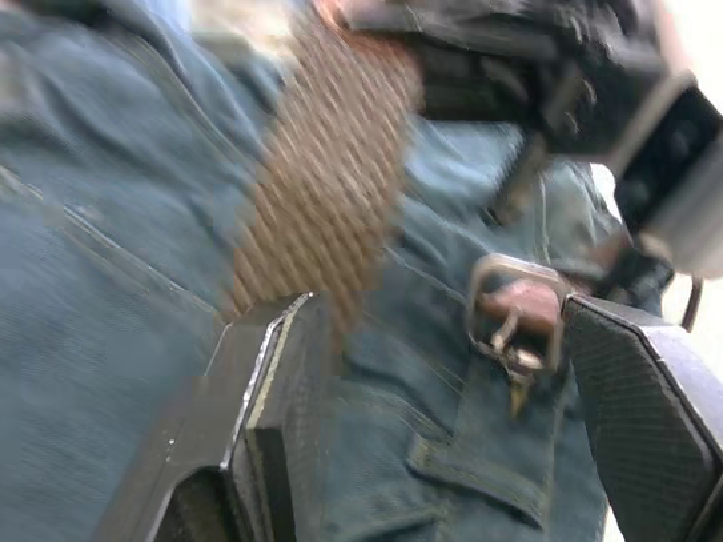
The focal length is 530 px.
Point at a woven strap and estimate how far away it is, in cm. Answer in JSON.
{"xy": [329, 185], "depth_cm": 10.6}
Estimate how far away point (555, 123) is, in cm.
16.0
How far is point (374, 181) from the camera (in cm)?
12.4
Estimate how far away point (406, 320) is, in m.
0.244
